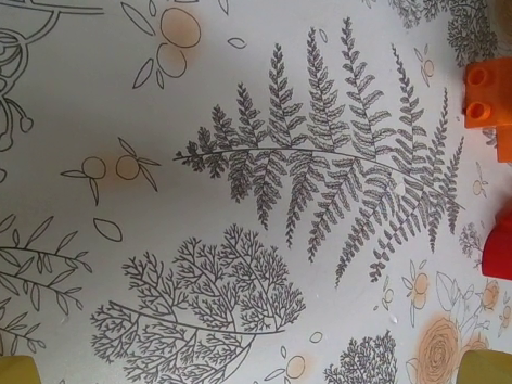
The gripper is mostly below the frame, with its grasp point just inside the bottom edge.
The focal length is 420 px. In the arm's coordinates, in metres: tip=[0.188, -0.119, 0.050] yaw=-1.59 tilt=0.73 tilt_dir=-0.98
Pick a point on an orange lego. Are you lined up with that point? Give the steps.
Orange lego: pixel (510, 97)
Where the gripper would land if it went straight down: (168, 327)
Error right in the picture ≈ 0.171 m
Error up in the picture ≈ 0.083 m
Picture right, in the arm's axes = (cos(yaw), sin(yaw)) = (cos(-1.59), sin(-1.59)) = (-0.019, -1.000)
Picture up, in the arm's axes = (-sin(yaw), cos(yaw)) = (1.000, -0.019)
Move = error right × picture right + error up × picture up = 0.171 × (-0.019, -1.000) + 0.083 × (1.000, -0.019) = (0.080, -0.173) m
Target = tip + move = (0.188, -0.119) + (0.080, -0.173) = (0.268, -0.292) m
Distance to move = √(0.080² + (-0.173)²) = 0.191 m
Lined up (within 0.02 m)? 0.191 ≥ 0.02, so no
